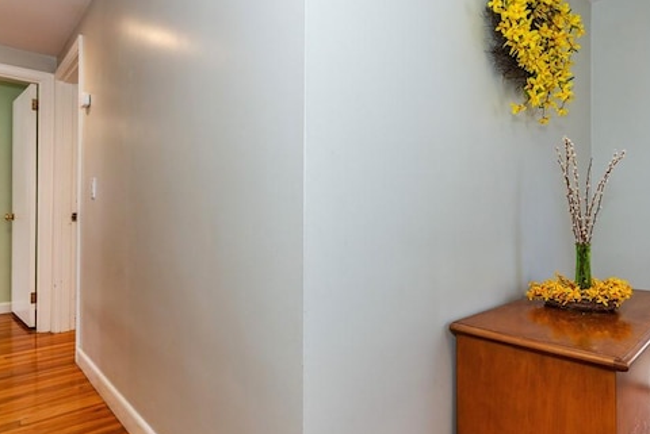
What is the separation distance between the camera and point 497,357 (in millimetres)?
1211

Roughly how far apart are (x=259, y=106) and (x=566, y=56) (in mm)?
1297

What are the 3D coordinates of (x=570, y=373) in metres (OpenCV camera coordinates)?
(0.67, 0.42, 1.06)

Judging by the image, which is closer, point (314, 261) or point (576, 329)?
point (314, 261)

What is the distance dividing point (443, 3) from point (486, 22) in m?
0.28

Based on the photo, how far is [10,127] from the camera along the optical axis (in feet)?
13.2

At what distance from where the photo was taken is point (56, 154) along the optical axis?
344 centimetres

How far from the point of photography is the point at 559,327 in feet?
4.05

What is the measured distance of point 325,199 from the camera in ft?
3.15

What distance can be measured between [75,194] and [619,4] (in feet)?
13.5

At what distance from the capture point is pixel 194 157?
1361mm

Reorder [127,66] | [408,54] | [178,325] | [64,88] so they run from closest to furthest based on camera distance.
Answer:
[408,54], [178,325], [127,66], [64,88]

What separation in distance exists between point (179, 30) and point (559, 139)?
1802 millimetres

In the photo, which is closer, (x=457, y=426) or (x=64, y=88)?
(x=457, y=426)

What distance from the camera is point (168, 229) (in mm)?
1538

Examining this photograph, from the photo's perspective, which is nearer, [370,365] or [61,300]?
[370,365]

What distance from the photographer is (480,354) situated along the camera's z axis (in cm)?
125

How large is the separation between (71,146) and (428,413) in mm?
3504

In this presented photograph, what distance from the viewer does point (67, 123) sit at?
3482 mm

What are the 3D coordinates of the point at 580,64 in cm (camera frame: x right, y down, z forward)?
(147, -88, 223)

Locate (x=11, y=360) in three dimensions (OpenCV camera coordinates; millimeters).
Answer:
(-2053, 944, 2862)

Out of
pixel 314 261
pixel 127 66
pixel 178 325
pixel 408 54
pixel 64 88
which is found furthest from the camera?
pixel 64 88

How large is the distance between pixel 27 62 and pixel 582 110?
160 inches
